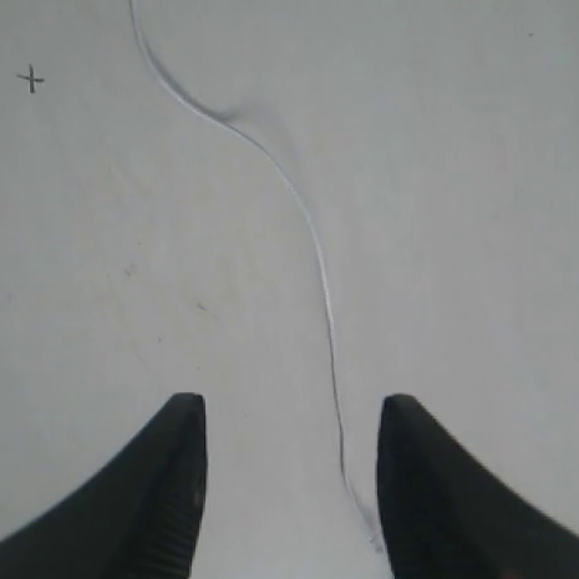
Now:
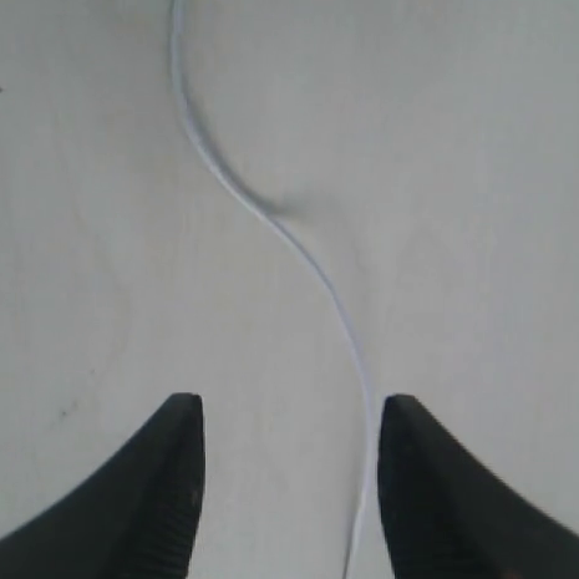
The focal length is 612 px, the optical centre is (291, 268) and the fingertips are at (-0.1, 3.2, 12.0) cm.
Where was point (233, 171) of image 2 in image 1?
[191, 95]
